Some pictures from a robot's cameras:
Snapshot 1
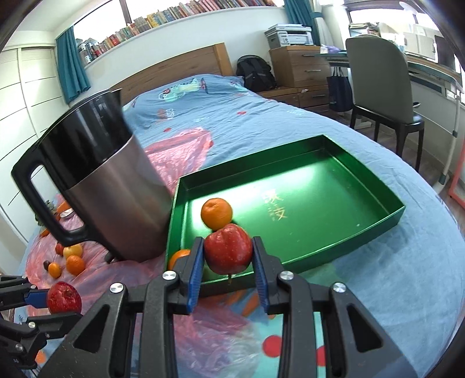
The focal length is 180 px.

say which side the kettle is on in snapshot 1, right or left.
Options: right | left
left

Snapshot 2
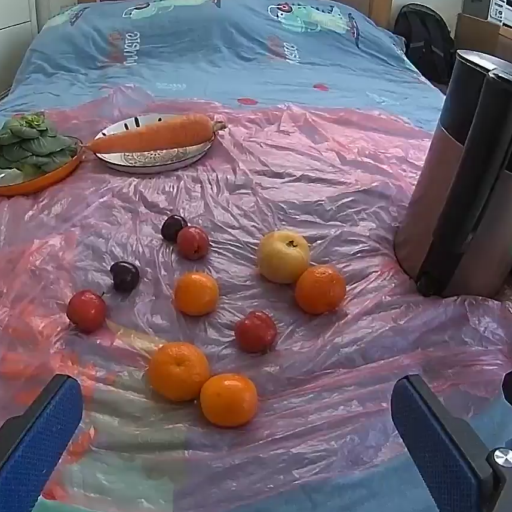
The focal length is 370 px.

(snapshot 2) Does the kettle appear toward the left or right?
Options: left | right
right

